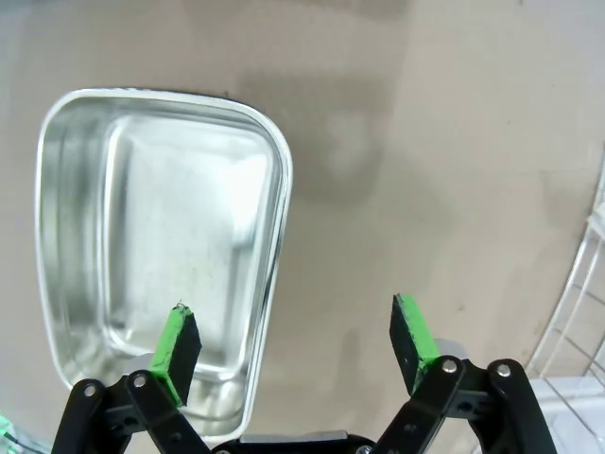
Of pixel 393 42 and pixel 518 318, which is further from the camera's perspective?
pixel 518 318

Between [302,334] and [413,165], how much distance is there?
0.12 m

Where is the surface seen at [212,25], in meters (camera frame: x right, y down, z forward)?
(-0.052, -0.119, 0.165)

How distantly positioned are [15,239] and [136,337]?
12.9 cm

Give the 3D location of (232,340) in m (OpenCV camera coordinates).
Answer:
(-0.047, 0.070, 0.217)

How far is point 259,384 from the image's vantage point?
22.7 centimetres

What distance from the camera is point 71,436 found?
0.06 meters

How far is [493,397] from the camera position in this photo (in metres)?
0.08

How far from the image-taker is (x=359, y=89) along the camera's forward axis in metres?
0.17

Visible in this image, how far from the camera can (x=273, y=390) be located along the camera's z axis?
0.750ft

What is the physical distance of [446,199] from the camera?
19.0 cm

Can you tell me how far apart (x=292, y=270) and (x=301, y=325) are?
0.04 metres

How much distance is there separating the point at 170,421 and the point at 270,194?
13.7 cm

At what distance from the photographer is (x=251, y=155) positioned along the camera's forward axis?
0.610 feet

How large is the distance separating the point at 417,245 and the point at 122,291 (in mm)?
195

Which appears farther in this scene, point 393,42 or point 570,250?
point 570,250

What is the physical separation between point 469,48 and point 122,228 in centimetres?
24.1

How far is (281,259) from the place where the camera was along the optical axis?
0.660 ft

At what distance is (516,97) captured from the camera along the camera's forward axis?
0.17m

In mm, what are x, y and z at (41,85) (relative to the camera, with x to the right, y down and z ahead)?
(-182, -104, 171)
